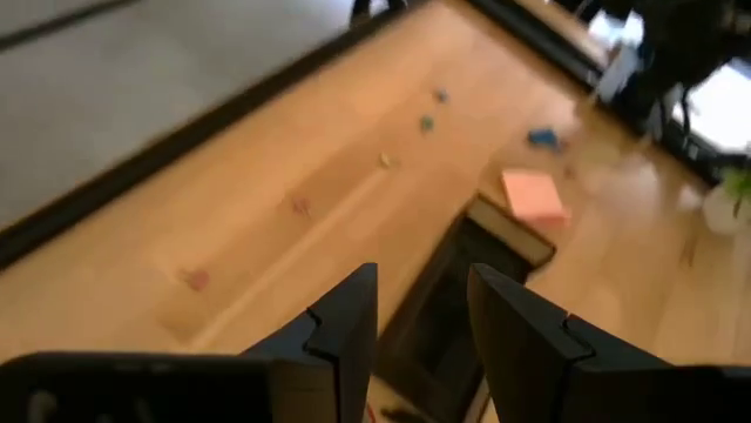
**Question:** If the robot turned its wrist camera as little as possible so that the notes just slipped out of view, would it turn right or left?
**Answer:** left

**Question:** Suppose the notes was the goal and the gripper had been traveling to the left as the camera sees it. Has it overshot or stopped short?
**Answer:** overshot

